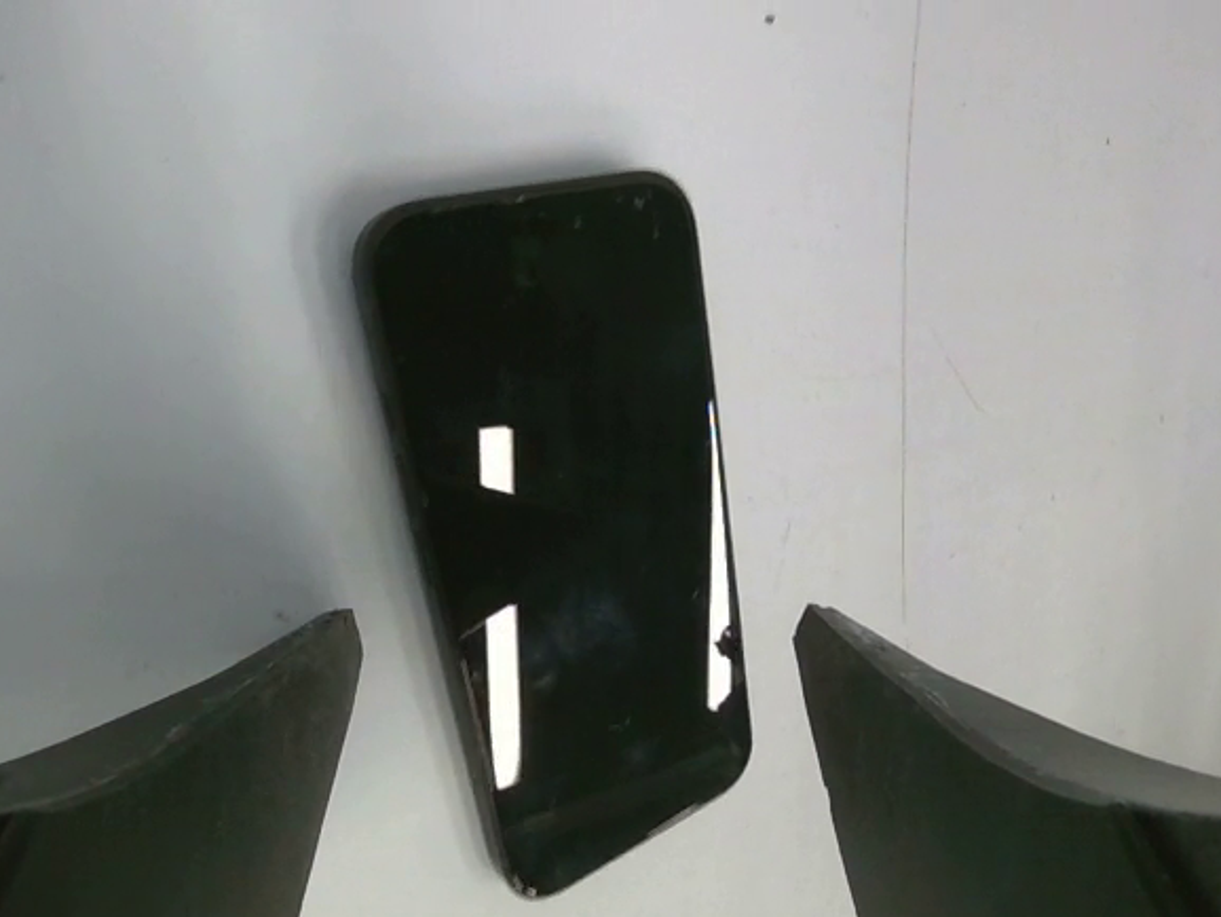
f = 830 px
Longest side of the phone @ (554,508) — how long?
Answer: 0.148 m
Estimate the camera's range to the phone @ (554,508).
Answer: 0.169 m
